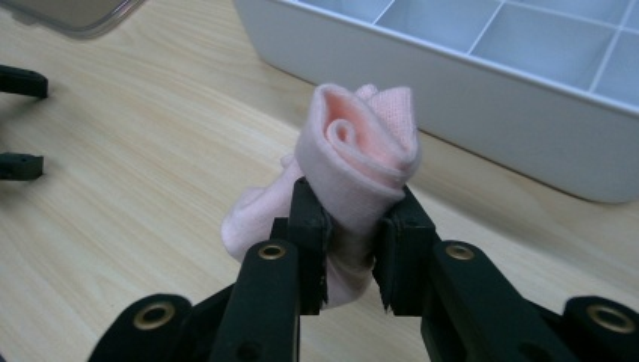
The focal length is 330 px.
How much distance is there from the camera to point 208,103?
0.28 meters

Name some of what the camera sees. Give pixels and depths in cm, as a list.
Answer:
- rolled pink sock (362, 159): 7.9 cm

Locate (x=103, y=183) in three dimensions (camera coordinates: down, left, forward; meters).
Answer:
(0.001, 0.169, 0.255)

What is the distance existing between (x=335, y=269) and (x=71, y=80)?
1.159 ft

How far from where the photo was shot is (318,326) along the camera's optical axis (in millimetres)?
187

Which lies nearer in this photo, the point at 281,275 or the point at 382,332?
the point at 281,275

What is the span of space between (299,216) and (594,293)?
0.19 m

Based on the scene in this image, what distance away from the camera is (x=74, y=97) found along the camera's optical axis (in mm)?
306

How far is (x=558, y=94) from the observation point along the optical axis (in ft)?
0.47

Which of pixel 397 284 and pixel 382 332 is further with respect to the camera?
pixel 382 332

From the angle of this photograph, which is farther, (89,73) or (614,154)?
(89,73)

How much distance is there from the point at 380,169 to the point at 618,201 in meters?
0.19

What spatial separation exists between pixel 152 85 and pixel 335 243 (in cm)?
27.8

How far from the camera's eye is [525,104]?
160 millimetres

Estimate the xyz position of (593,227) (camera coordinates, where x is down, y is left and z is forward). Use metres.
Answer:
(0.026, -0.160, 0.189)

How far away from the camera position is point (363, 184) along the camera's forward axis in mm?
79

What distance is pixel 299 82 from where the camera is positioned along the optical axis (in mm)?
272

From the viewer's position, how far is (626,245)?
0.18 metres
